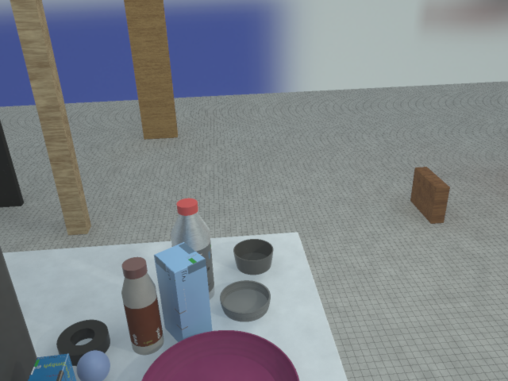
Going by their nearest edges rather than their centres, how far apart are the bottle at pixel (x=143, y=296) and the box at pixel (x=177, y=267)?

1.0 cm

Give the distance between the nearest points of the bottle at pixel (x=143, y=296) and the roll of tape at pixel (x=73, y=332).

3.1 cm

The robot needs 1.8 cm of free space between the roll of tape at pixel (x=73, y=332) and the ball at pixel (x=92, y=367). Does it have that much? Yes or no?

no

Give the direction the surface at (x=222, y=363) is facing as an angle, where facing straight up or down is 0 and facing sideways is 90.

0 deg

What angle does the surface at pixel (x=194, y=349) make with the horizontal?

38 deg

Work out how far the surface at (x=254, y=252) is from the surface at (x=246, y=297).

12.3 cm

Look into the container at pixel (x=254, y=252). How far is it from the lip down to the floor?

2.6 cm

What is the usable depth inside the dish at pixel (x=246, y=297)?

1.4 cm

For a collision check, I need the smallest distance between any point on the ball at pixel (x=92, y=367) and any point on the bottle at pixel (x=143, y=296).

3.8 cm

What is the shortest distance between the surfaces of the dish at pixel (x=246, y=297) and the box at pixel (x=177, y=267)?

3.3 cm

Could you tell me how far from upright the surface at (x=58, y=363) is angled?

90 deg

